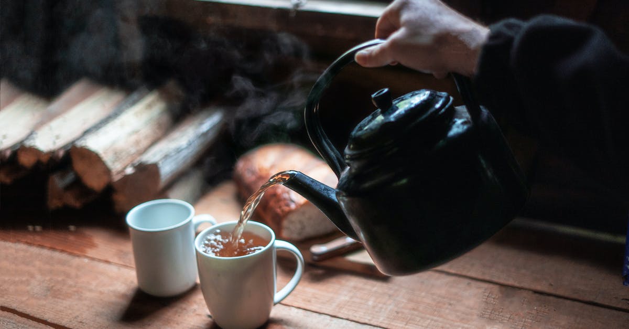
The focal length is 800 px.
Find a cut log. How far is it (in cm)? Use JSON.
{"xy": [166, 159], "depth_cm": 120.1}
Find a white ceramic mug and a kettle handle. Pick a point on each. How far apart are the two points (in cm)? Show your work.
White ceramic mug: at (164, 246), depth ~ 97.9 cm
Kettle handle: at (325, 83), depth ~ 77.5 cm
Offset in the image plane ~ 26.4 cm
Depth offset = 97.9 - 77.5 = 20.4 cm
Straight-line distance = sqrt(offset in the image plane**2 + depth offset**2) = sqrt(26.4**2 + 20.4**2) = 33.4 cm
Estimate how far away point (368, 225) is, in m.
0.750
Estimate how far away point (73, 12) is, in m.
1.397
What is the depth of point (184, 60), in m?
1.420
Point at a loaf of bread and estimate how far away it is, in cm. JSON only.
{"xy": [280, 197], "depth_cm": 114.0}
